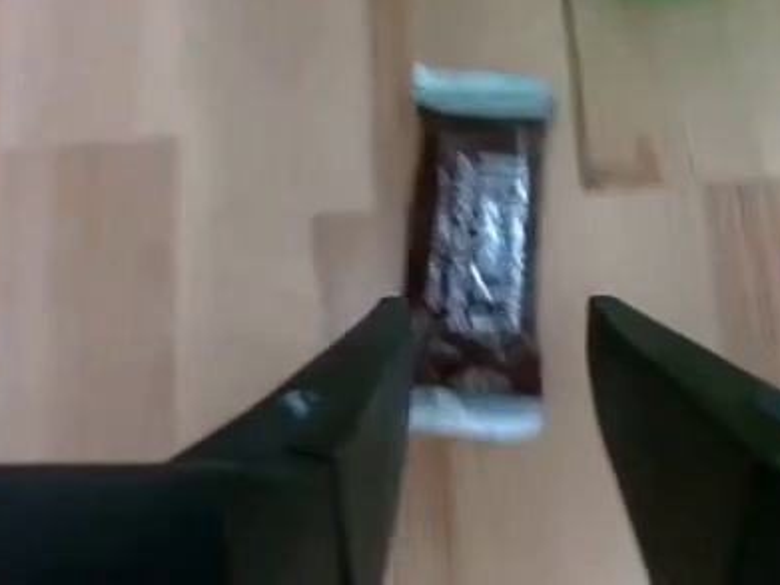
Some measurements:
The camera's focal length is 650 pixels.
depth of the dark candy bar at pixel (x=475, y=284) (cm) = 12.9
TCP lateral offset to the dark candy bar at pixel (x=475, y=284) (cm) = 0.6 left
